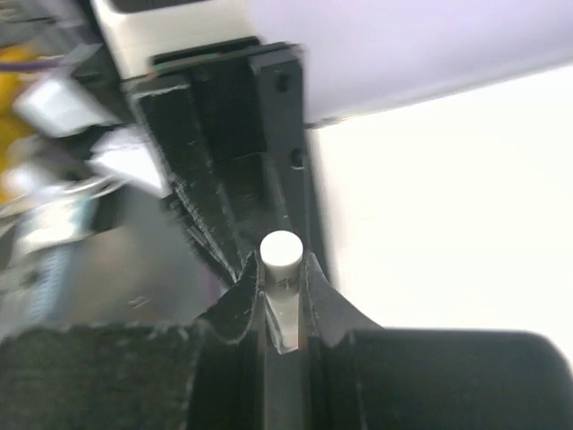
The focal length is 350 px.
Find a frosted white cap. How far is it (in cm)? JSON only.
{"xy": [281, 246], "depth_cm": 13.3}
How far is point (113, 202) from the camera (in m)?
0.68
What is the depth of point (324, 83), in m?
0.65
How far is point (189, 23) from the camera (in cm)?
14.2
